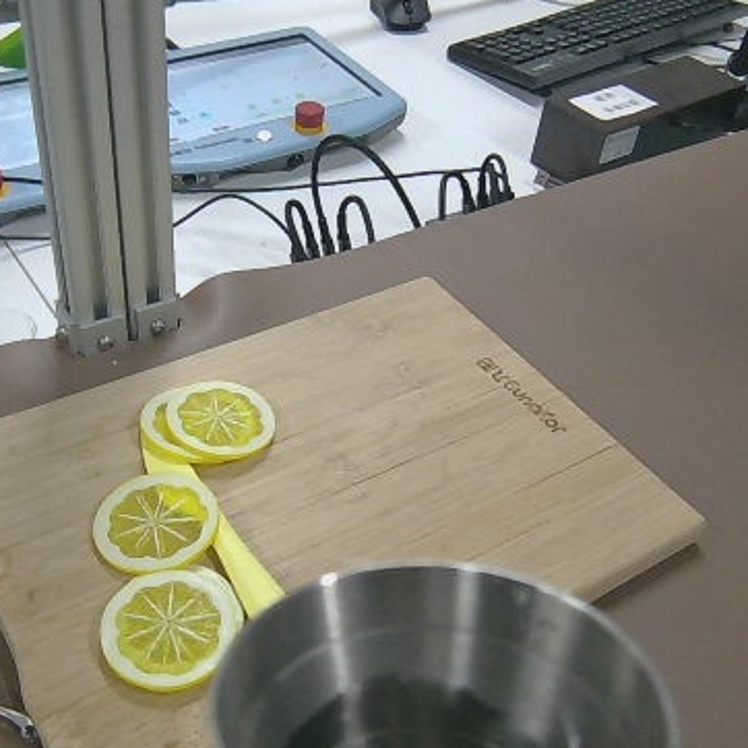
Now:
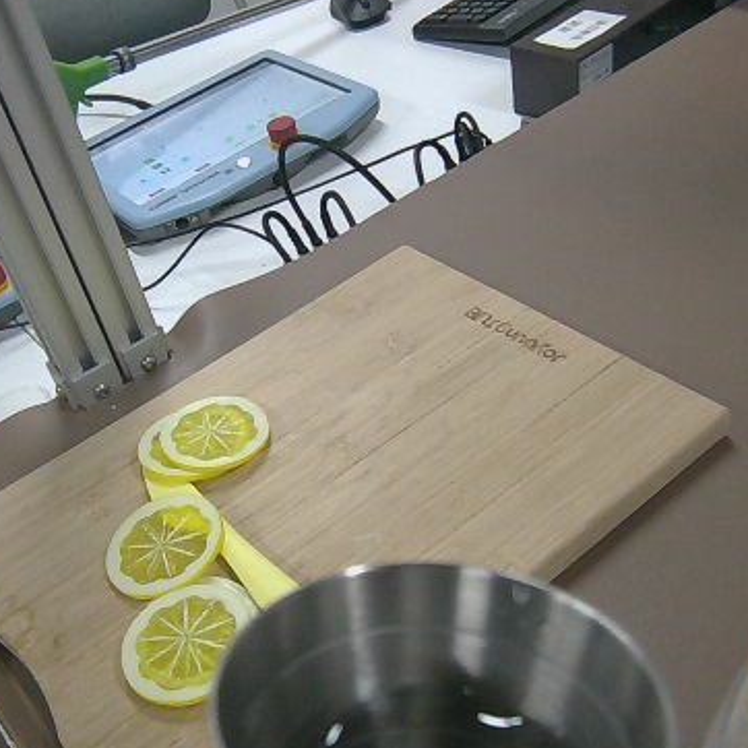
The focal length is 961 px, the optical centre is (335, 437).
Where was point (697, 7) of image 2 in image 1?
[720, 112]
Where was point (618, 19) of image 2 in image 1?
[650, 104]
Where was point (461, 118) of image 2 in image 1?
[492, 159]
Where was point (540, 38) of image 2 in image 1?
[575, 100]
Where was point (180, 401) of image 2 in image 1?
[188, 377]
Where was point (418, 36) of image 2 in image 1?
[452, 57]
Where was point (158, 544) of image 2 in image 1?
[150, 520]
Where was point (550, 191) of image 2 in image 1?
[570, 260]
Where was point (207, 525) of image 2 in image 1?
[204, 513]
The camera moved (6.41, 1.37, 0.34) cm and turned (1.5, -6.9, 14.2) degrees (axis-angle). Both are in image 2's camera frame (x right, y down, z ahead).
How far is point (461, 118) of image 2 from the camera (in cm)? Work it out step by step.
Match in image 1: (492, 159)
Lens distortion: small
Without the rotation = (492, 159) rotated by (-1.5, 6.9, -14.2) degrees = (539, 135)
Disparity in x = 539 - 461 = 78 px
Pixels from centre = 539 - 335 = 204 px
Depth = (focal length * move right - pixels from centre * move ahead) / disparity = (961 * 6.41 - 204 * 0.34) / 78 = (6160.01 - 69.36) / 78 = 6090.65 / 78 = 78.1 cm
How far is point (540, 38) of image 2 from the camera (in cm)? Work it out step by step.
Match in image 1: (575, 100)
Lens distortion: small
Without the rotation = (575, 100) rotated by (-1.5, 6.9, -14.2) degrees = (607, 53)
Disparity in x = 607 - 540 = 67 px
Pixels from centre = 607 - 335 = 272 px
Depth = (focal length * move right - pixels from centre * move ahead) / disparity = (961 * 6.41 - 272 * 0.34) / 67 = (6160.01 - 92.48) / 67 = 6067.53 / 67 = 90.6 cm
